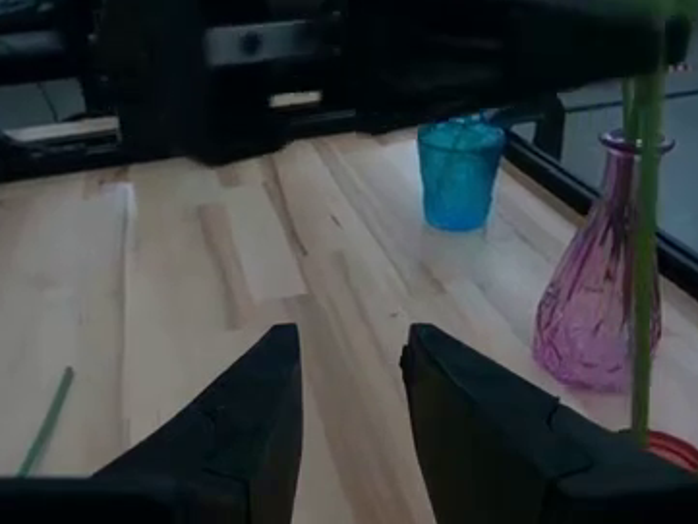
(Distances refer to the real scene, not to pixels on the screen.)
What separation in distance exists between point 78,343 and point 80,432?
8.4 centimetres

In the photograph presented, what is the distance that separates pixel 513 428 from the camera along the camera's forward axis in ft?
0.23

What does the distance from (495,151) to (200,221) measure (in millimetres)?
259

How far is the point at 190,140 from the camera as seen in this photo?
0.16 meters

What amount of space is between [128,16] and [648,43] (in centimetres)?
12.4

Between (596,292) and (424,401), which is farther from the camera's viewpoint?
(596,292)

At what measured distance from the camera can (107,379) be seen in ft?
1.26

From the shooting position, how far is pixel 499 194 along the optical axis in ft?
1.92

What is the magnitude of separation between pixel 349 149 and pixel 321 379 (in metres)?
0.36

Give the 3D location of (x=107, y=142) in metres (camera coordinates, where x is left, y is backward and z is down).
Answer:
(0.269, -0.676, -0.133)

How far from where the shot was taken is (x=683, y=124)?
288.8cm

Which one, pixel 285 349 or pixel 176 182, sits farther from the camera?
pixel 176 182

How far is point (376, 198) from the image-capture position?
58.3 centimetres

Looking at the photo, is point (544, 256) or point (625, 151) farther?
point (544, 256)

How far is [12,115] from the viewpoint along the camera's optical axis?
3.138 ft

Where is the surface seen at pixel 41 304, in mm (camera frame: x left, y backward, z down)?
(230, -454, 32)

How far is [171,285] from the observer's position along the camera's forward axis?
1.553 ft
